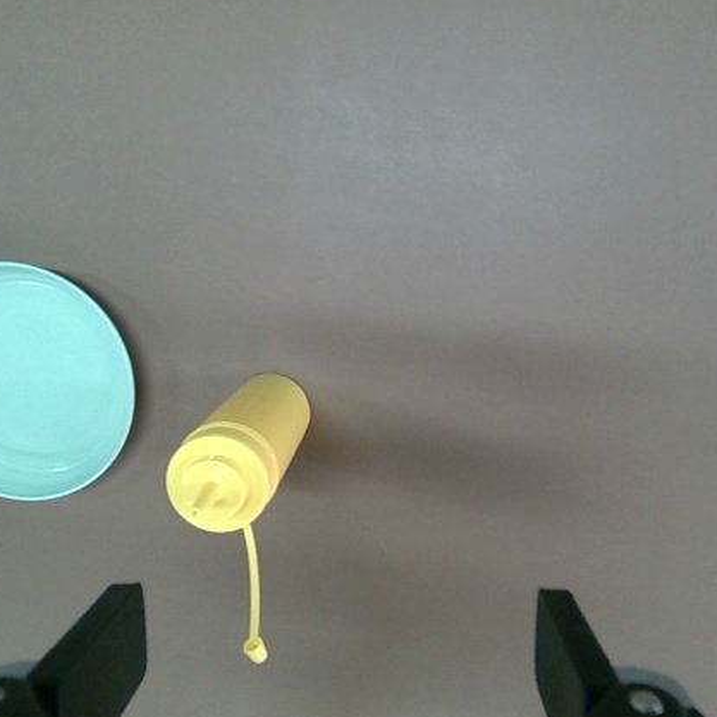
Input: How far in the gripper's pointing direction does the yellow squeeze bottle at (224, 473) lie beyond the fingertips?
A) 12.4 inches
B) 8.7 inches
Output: B) 8.7 inches
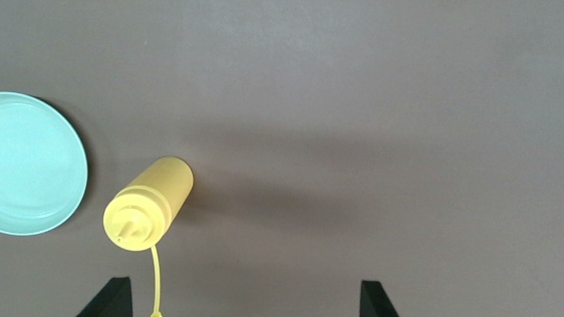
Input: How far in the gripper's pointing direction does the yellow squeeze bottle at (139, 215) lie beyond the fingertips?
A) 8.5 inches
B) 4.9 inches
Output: A) 8.5 inches
